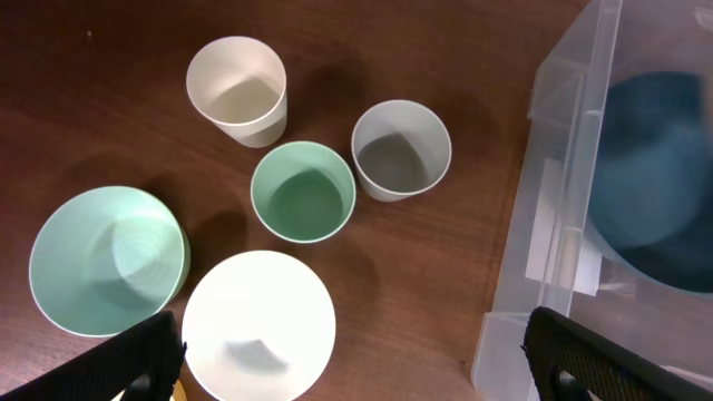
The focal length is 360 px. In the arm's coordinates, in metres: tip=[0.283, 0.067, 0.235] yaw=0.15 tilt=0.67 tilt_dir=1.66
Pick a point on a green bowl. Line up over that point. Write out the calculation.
Green bowl: at (109, 260)
Spot straight below the gripper: (344, 294)
Error right in the picture ≈ -0.217 m
Error up in the picture ≈ 0.029 m
Picture right, in the arm's axes = (cos(yaw), sin(yaw)) = (cos(0.15), sin(0.15)) = (0.989, 0.149)
Picture up, in the arm's axes = (-sin(yaw), cos(yaw)) = (-0.149, 0.989)
Move = error right × picture right + error up × picture up = -0.217 × (0.989, 0.149) + 0.029 × (-0.149, 0.989) = (-0.219, -0.004) m
Target = tip + move = (0.283, 0.067) + (-0.219, -0.004) = (0.064, 0.063) m
Length of the move = √((-0.219)² + (-0.004)²) = 0.219 m
Lined up before the move (within 0.02 m)? 0.219 ≥ 0.02, so no
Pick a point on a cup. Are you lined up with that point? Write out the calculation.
Cup: at (236, 78)
Spot straight below the gripper: (344, 294)
Error right in the picture ≈ -0.101 m
Error up in the picture ≈ 0.192 m
Picture right, in the arm's axes = (cos(yaw), sin(yaw)) = (cos(0.15), sin(0.15)) = (0.989, 0.149)
Picture up, in the arm's axes = (-sin(yaw), cos(yaw)) = (-0.149, 0.989)
Move = error right × picture right + error up × picture up = -0.101 × (0.989, 0.149) + 0.192 × (-0.149, 0.989) = (-0.128, 0.175) m
Target = tip + move = (0.283, 0.067) + (-0.128, 0.175) = (0.155, 0.242) m
Length of the move = √((-0.128)² + 0.175²) = 0.217 m
Lined up (within 0.02 m)? 0.217 ≥ 0.02, so no
